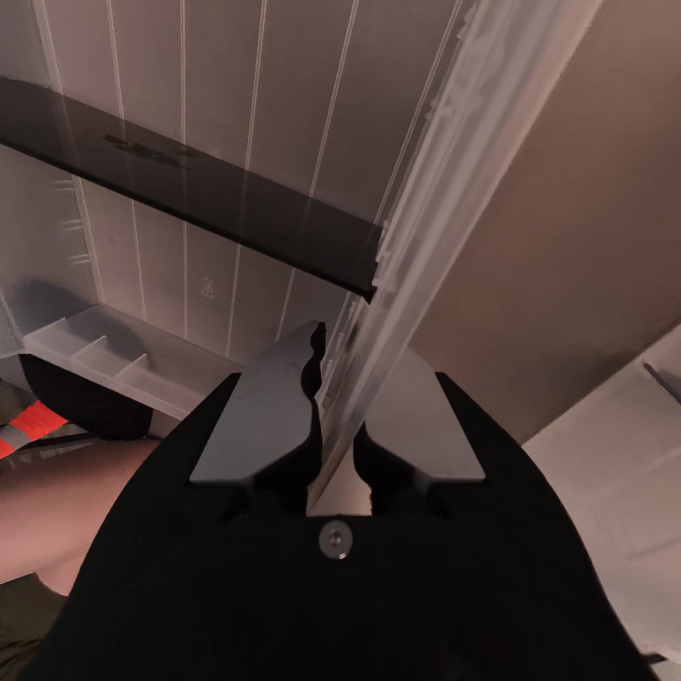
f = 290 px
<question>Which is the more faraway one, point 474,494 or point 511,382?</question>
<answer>point 511,382</answer>
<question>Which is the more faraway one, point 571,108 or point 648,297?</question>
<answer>point 648,297</answer>
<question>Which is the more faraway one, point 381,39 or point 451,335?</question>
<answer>point 451,335</answer>
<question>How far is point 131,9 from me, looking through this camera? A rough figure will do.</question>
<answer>0.12 m</answer>
